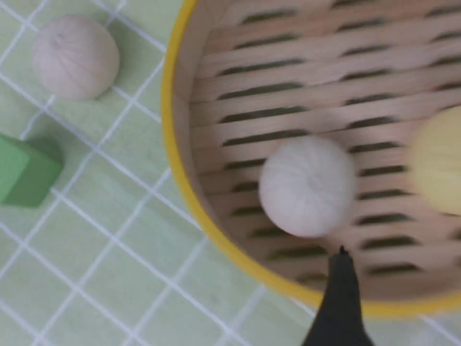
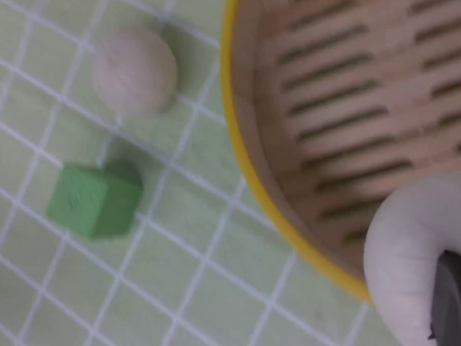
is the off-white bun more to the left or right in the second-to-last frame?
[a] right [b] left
a
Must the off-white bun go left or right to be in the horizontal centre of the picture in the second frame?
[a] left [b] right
b
